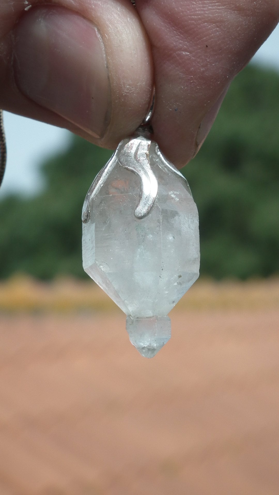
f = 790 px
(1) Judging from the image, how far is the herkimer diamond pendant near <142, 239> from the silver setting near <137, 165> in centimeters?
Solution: 1.0 cm
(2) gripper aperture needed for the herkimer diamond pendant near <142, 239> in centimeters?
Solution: 1.3 cm
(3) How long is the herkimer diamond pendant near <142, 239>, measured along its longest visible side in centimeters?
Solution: 2.6 cm
